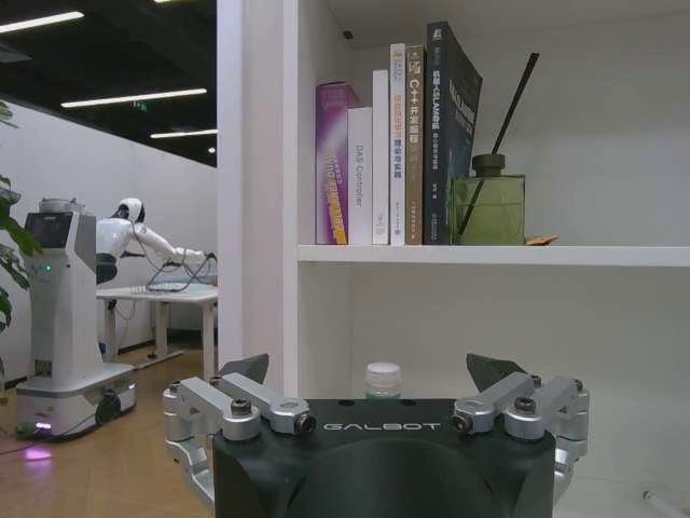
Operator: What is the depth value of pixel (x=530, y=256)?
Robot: Roughly 41.6cm
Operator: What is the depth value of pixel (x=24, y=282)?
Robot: Roughly 209.3cm
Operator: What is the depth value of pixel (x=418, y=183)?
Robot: Roughly 49.3cm
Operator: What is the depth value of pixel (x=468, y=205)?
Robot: Roughly 54.3cm
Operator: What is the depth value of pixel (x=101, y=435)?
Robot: Roughly 239.0cm
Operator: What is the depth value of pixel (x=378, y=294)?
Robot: Roughly 69.9cm
